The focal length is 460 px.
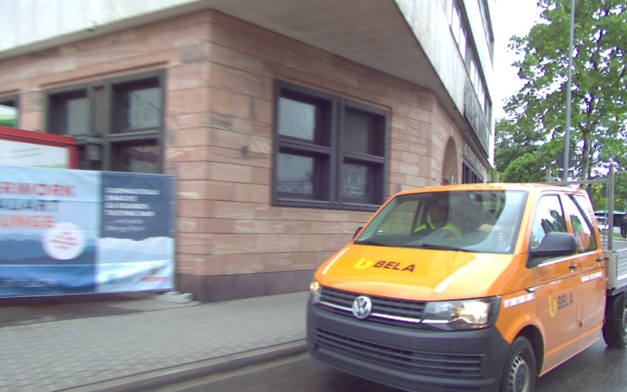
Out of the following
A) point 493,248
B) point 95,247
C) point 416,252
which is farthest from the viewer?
point 95,247

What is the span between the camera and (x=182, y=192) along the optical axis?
7366 mm

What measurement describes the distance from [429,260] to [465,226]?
66.1 inches

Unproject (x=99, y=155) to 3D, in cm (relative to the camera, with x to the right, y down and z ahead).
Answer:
(-392, -72, 813)

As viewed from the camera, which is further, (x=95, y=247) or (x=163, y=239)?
(x=163, y=239)

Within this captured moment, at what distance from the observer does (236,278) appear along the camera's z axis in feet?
24.6

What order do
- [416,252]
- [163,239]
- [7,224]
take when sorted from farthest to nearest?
1. [163,239]
2. [7,224]
3. [416,252]

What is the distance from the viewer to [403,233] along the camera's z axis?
476 centimetres

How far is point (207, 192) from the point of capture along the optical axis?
23.5 feet

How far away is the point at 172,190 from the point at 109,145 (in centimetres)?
187

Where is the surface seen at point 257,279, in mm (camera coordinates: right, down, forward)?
(-974, 1391, 7823)

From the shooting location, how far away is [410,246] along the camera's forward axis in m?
4.20

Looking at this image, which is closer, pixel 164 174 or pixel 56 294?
pixel 56 294

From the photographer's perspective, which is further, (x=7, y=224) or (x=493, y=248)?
(x=7, y=224)

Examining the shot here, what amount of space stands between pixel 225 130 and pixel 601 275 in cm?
537

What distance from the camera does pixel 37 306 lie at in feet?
20.8

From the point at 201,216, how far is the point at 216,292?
121 centimetres

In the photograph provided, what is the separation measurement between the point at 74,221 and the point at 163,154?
5.91ft

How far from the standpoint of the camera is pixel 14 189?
615 cm

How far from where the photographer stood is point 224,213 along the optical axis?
291 inches

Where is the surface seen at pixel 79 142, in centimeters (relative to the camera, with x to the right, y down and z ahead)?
(-449, -99, 850)

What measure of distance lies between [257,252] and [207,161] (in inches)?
69.5

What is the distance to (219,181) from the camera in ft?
24.1
